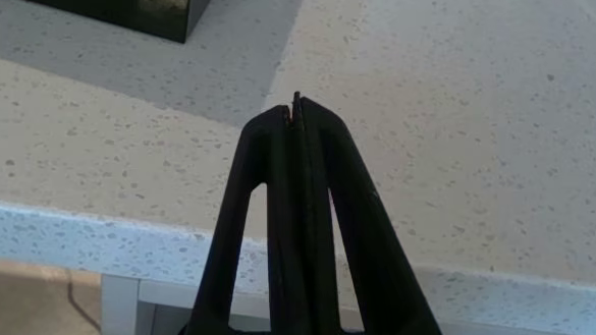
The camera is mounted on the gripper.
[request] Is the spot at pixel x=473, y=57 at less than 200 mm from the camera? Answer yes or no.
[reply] No.
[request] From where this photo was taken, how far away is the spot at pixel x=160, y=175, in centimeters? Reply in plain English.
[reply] The range from the camera to the spot at pixel x=160, y=175 is 29.2 cm.
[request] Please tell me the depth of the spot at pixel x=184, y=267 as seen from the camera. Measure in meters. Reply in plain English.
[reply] The estimated depth of the spot at pixel x=184, y=267 from the camera is 0.289 m.
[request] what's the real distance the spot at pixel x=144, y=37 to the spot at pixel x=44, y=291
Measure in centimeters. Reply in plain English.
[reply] The spot at pixel x=144, y=37 and the spot at pixel x=44, y=291 sit about 91.7 cm from each other.
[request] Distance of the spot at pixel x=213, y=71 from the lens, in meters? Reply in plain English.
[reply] From the viewpoint of this photo, the spot at pixel x=213, y=71 is 0.349 m away.
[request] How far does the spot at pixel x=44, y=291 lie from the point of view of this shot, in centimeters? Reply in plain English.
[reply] The spot at pixel x=44, y=291 sits 114.3 cm from the camera.
